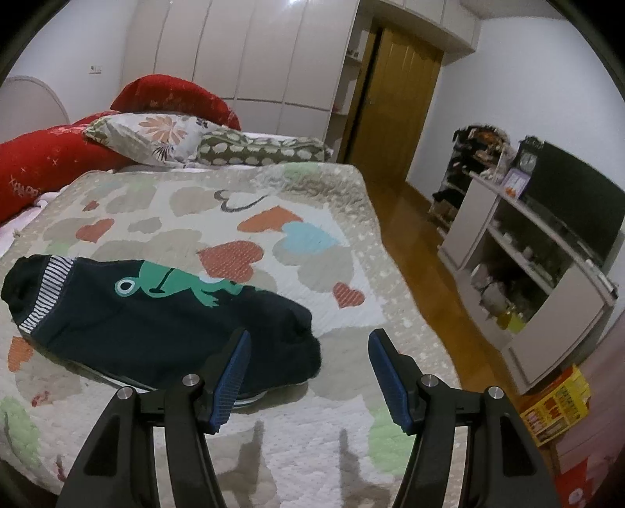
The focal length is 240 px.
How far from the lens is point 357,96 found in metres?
2.161

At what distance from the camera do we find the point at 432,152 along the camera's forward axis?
7.670 feet

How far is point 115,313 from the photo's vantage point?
196 millimetres

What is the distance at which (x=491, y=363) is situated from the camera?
0.898 meters

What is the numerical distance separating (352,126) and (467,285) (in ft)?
7.110

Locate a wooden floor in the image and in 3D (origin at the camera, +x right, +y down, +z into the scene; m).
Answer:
[422, 250], at (0.856, -0.139, 1.659)

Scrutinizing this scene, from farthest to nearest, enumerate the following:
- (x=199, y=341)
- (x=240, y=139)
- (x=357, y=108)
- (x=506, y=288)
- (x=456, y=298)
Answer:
1. (x=357, y=108)
2. (x=456, y=298)
3. (x=506, y=288)
4. (x=240, y=139)
5. (x=199, y=341)

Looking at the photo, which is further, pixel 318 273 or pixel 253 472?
pixel 318 273

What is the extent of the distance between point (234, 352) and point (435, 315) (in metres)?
1.271

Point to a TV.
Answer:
[574,203]

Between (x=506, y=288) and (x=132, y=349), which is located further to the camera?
(x=506, y=288)

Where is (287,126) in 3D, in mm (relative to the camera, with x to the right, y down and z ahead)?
(-187, -1253, 1845)

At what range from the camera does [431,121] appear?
2.250 m

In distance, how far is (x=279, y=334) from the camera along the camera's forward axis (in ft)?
0.653

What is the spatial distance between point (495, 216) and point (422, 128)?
2.004 metres

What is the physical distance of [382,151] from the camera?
2.533 meters

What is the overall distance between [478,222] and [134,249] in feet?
5.276

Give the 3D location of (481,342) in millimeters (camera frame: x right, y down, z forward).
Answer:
(932, 395, 1004)

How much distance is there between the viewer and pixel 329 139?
2.468 meters
